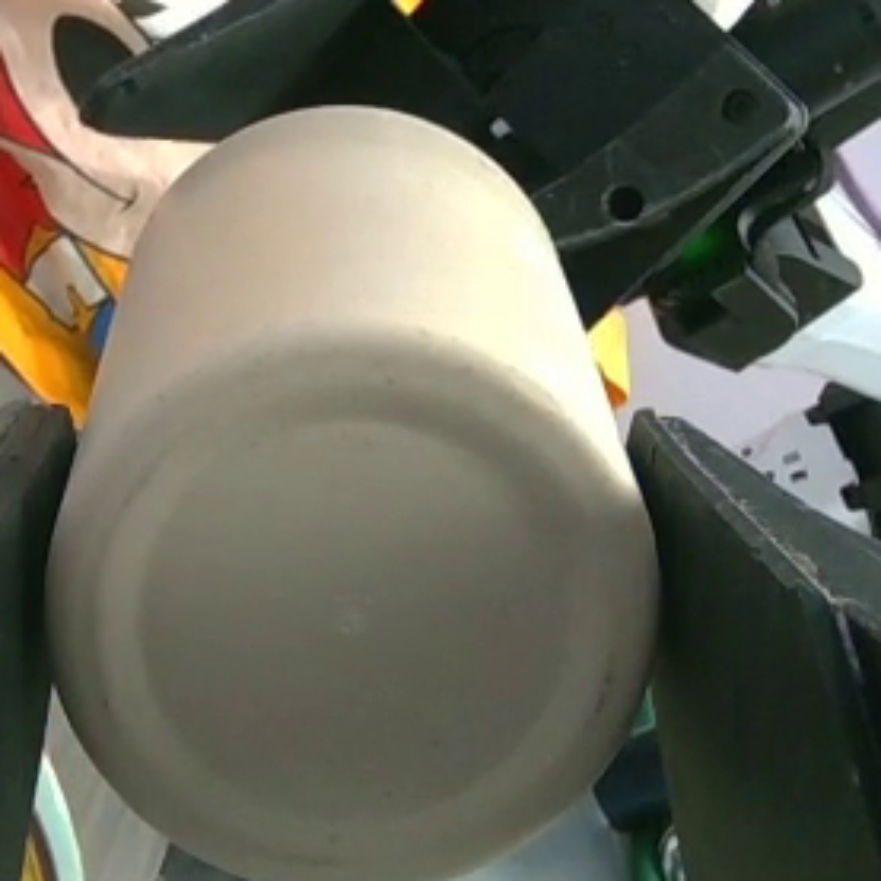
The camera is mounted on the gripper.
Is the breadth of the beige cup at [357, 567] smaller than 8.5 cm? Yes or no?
Yes
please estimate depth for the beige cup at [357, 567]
4.8 in
